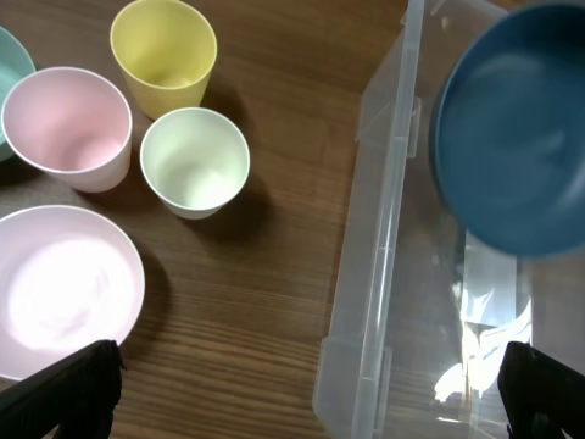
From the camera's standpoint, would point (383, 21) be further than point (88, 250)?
Yes

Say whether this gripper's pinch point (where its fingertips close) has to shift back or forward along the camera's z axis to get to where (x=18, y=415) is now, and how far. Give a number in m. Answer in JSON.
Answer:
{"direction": "back", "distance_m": 0.029}

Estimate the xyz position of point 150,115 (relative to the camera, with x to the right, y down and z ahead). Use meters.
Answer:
(-0.126, -0.093, 0.360)

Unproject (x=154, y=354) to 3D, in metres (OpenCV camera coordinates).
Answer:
(-0.112, 0.110, 0.327)

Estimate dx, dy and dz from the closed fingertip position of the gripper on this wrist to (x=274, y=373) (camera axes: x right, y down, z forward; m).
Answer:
(-0.019, 0.101, 0.252)

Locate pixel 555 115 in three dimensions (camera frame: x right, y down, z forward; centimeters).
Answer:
(22.3, -8.9, 32.2)

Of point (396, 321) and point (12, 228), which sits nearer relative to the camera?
point (12, 228)

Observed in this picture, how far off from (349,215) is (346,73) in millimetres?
165

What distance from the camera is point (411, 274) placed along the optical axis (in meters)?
0.40

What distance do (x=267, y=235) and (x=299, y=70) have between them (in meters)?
0.18

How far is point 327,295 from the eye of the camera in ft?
1.23

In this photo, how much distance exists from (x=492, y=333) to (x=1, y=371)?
424 millimetres

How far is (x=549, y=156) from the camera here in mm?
329

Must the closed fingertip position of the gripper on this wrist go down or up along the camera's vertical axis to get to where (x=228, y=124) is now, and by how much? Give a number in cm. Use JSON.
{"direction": "up", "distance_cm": 10.5}

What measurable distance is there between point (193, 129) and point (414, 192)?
23.2 cm

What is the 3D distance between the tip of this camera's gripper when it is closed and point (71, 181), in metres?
0.25

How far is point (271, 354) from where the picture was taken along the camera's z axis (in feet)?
1.15

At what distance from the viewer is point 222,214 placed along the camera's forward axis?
367 mm

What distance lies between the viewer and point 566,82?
313mm

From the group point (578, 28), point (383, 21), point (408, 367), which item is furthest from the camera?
point (383, 21)

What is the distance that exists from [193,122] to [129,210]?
0.10m

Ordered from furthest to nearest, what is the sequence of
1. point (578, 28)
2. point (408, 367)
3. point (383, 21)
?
point (383, 21), point (408, 367), point (578, 28)

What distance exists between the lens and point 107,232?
1.009 feet

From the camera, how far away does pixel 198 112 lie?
0.970ft

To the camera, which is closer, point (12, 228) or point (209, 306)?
point (12, 228)

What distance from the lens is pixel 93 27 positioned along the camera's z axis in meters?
0.38

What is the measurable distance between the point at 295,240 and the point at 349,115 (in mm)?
152
